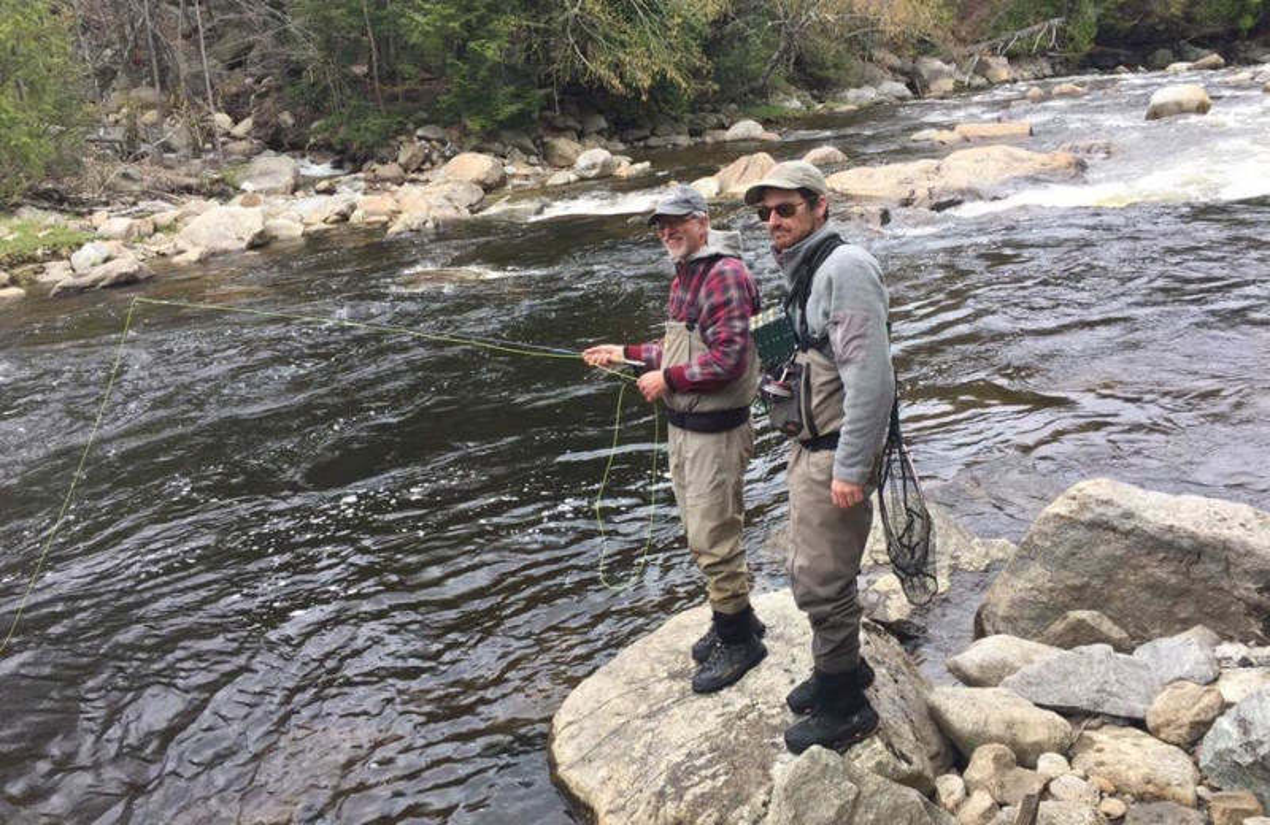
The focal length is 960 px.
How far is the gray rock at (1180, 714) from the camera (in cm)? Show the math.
Opposite edges: (1211, 685), (1165, 742)
True span ≈ 27.0 cm
Apparent span = √((1211 - 1165)² + (742 - 685)²) = 73 px
Distance from the camera = focal length · true span / apparent span = 960 · 27.0 / 73 = 355.1 cm
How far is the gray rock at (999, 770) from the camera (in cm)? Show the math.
Opposite edges: (978, 746), (1036, 792)
True span ≈ 27.0 cm
Apparent span = √((1036 - 978)² + (792 - 746)²) = 74 px
Distance from the camera = focal length · true span / apparent span = 960 · 27.0 / 74 = 350.3 cm
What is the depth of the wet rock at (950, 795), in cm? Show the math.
Opposite edges: (950, 773), (950, 812)
True span ≈ 14.8 cm
Apparent span = 812 - 773 = 39 px
Distance from the camera = focal length · true span / apparent span = 960 · 14.8 / 39 = 364.3 cm
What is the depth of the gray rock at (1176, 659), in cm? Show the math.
Opposite edges: (1132, 656), (1215, 651)
True span ≈ 34.0 cm
Apparent span = √((1215 - 1132)² + (656 - 651)²) = 83 px
Distance from the camera = focal length · true span / apparent span = 960 · 34.0 / 83 = 393.3 cm
